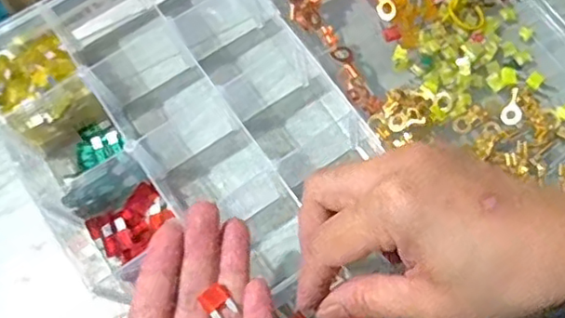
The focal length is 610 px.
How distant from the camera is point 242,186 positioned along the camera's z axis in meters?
0.385

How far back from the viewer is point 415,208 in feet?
0.740

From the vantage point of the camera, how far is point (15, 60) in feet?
1.304

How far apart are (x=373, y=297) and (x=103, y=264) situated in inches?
7.30

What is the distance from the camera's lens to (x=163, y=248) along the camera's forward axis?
0.944 ft

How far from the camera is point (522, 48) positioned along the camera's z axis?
1.244 feet

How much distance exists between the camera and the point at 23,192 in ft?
1.321

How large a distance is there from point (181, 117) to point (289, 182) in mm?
84

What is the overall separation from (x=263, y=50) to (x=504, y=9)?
0.543 feet

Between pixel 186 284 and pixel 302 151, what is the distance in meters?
0.130

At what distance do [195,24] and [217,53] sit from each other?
0.026m

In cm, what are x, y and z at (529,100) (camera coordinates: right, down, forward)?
(15.5, -3.7, 36.0)

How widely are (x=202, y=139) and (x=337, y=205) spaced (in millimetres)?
155

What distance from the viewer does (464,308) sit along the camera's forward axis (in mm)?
230

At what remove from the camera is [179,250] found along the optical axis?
0.945 feet

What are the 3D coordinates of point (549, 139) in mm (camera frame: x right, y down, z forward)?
(165, -12, 351)

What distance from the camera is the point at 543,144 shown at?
1.147 feet

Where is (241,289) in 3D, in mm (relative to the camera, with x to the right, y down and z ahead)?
(-16, 59, 286)
